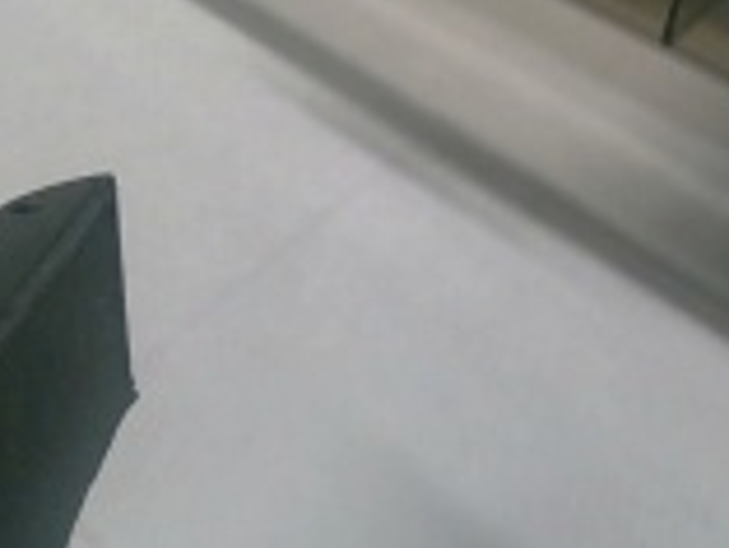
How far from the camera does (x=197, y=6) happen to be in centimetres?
22.5

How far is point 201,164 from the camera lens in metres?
0.197

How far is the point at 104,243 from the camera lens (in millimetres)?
92

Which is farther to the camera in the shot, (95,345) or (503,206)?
(503,206)

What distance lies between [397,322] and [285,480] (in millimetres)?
33

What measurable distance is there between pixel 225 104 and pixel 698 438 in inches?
4.38

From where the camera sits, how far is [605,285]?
0.180 meters

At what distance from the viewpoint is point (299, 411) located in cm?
16.6

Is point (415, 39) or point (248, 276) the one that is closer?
point (248, 276)

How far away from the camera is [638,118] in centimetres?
20.2

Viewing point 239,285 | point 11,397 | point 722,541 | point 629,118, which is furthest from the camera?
point 629,118

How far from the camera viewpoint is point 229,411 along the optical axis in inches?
6.52

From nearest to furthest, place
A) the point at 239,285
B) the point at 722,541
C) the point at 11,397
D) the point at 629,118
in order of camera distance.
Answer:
the point at 11,397 < the point at 722,541 < the point at 239,285 < the point at 629,118

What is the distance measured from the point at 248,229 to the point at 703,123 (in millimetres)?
93

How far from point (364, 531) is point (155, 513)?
0.032m

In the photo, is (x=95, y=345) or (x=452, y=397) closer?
(x=95, y=345)

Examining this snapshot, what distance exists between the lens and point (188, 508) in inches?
6.23

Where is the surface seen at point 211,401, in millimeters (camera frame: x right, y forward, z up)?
(-25, 166, -20)

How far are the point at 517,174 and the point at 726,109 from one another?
4.7cm

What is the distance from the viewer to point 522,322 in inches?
6.91

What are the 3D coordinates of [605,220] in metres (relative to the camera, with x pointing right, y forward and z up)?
(0.045, 0.187, 0.010)

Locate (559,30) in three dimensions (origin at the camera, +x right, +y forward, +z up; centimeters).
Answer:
(4.3, 21.7, 5.3)

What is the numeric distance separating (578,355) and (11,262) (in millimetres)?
113
